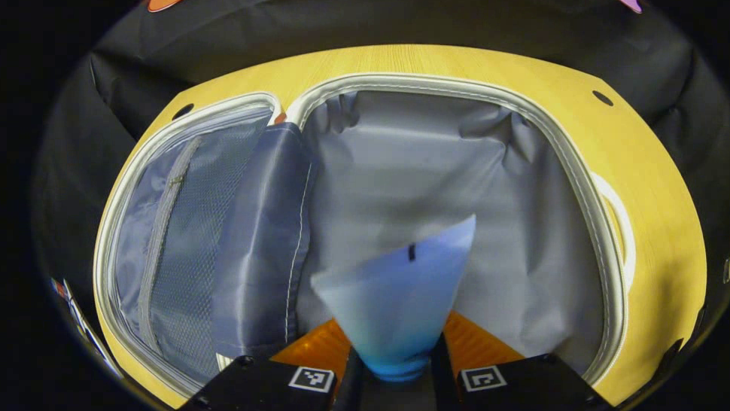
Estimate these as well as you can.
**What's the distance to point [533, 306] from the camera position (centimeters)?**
12.6 centimetres.

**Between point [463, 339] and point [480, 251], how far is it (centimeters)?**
8.3 centimetres.

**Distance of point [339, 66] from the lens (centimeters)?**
32.7 centimetres.

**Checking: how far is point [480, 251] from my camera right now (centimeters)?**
15.5 centimetres.

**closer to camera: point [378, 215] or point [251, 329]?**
Point [251, 329].

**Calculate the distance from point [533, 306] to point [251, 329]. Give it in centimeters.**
18.0 centimetres.

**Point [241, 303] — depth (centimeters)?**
9.4 centimetres.

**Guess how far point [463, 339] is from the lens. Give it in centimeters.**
9.0 centimetres.

